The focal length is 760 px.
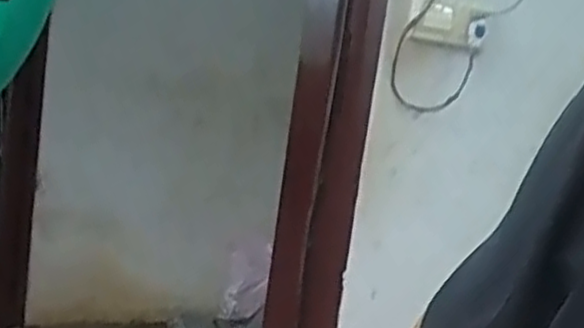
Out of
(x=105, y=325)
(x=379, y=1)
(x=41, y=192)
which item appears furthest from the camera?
(x=105, y=325)

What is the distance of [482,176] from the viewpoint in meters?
1.663

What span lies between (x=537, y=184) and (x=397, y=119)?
3.962ft

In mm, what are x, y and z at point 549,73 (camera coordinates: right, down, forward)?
(554, -194, 1677)

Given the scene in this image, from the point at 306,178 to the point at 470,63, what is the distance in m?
0.393

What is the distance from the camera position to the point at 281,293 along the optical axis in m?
1.613

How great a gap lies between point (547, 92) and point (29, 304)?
1.740m

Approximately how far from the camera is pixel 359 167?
1503 mm

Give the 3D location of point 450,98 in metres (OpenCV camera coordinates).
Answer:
(0.314, -0.130, 1.534)

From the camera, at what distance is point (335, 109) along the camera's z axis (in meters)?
1.475

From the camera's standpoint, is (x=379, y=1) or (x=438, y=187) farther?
(x=438, y=187)

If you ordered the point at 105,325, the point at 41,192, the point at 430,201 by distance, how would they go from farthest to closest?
1. the point at 105,325
2. the point at 41,192
3. the point at 430,201

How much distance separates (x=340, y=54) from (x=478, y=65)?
289 mm

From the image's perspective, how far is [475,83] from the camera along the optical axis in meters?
1.546

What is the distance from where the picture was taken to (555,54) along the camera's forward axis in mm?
1651

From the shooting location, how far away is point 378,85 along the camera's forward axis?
147.5cm

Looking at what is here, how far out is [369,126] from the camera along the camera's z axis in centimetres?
149.3

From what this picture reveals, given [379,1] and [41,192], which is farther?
[41,192]

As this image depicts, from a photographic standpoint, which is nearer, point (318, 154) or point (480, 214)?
point (318, 154)

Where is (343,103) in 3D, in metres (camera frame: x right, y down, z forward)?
(0.098, -0.115, 1.468)

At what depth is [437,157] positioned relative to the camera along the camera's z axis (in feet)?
5.127

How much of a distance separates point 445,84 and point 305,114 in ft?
0.920

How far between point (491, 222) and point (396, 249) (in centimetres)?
24.7
